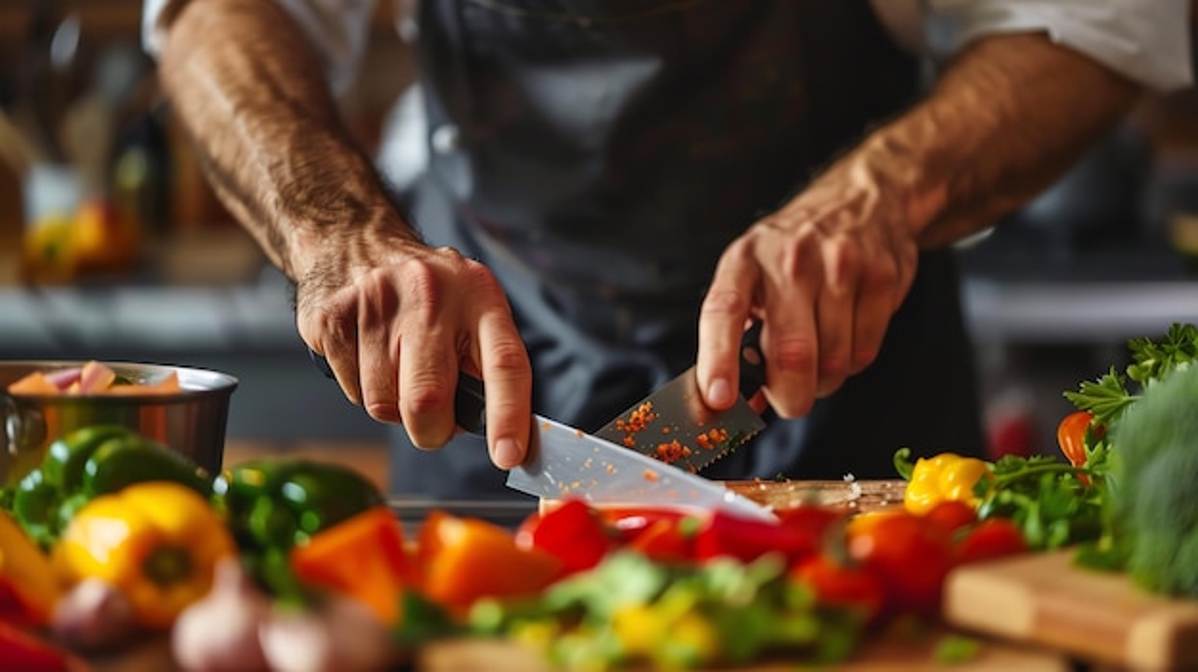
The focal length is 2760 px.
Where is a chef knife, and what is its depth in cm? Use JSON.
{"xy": [592, 462], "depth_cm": 165.5}
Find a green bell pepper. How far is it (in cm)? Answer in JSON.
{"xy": [289, 500], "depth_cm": 146.2}
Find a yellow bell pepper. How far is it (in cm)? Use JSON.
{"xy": [148, 548], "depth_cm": 131.5}
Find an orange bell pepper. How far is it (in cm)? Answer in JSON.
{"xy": [477, 561], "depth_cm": 130.7}
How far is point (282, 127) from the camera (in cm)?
203.3
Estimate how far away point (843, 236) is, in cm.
181.0
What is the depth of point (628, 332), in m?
2.156
